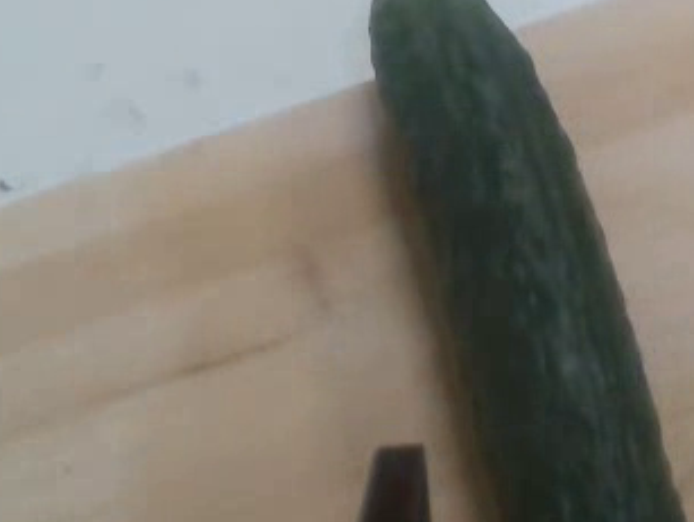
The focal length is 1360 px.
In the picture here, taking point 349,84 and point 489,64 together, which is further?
point 349,84

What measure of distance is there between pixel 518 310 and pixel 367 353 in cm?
5.4

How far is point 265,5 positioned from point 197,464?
143 millimetres

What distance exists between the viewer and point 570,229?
284mm

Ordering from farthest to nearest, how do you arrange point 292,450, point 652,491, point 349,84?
point 349,84
point 292,450
point 652,491

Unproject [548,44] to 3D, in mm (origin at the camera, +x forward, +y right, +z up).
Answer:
(354, 53, 57)

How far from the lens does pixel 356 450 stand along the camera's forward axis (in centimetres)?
30.6

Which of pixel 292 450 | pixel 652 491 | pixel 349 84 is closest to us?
pixel 652 491

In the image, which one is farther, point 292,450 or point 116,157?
point 116,157

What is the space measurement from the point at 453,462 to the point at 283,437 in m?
0.040

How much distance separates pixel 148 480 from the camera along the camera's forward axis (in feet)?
1.029

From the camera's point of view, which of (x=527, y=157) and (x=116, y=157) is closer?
(x=527, y=157)

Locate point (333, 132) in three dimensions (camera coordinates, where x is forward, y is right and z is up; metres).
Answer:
(0.356, -0.004, 0.034)

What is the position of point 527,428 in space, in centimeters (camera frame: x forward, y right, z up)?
(26.5, 3.5, -3.3)

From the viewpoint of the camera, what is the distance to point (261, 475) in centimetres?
30.8

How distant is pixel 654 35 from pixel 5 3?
7.48 inches

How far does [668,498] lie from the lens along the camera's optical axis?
25.8 centimetres

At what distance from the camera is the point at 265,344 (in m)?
0.325

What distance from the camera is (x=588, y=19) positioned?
0.356 metres

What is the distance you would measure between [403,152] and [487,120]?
0.110ft

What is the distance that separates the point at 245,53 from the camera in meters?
0.384

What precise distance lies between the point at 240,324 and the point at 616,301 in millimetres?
95

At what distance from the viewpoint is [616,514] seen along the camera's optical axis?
0.252 m
